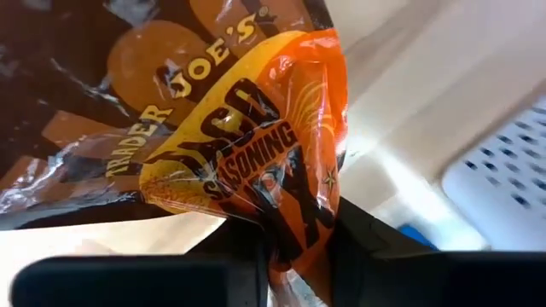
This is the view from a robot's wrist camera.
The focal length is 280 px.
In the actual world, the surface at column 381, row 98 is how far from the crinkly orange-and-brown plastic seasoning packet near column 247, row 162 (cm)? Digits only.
9.5
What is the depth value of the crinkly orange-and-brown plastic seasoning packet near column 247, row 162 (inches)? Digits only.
3.4
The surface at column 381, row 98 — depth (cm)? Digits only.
14.6
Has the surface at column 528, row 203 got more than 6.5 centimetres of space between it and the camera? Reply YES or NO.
YES.
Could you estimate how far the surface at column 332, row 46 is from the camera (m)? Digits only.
0.100
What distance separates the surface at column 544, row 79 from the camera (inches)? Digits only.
6.1
